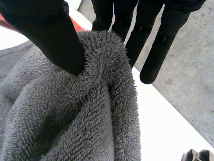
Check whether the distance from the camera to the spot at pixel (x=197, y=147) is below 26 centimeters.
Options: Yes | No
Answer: No
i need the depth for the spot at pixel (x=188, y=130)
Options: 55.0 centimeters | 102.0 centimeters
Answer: 55.0 centimeters
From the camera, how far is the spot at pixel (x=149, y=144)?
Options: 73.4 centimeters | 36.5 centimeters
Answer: 36.5 centimeters
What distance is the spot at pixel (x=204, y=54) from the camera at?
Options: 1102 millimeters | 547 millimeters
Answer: 547 millimeters
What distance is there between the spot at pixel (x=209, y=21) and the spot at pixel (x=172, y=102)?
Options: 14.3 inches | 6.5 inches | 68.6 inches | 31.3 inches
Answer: 14.3 inches
